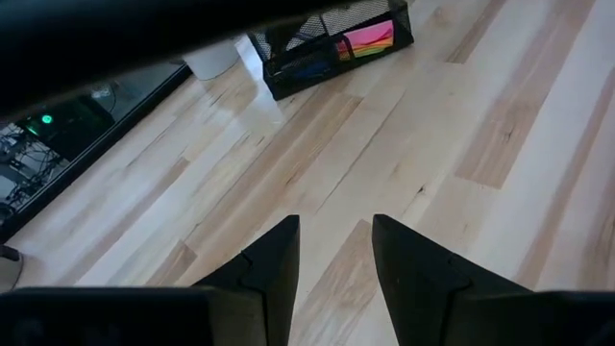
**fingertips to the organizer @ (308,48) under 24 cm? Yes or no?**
No.

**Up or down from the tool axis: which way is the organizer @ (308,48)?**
Up.

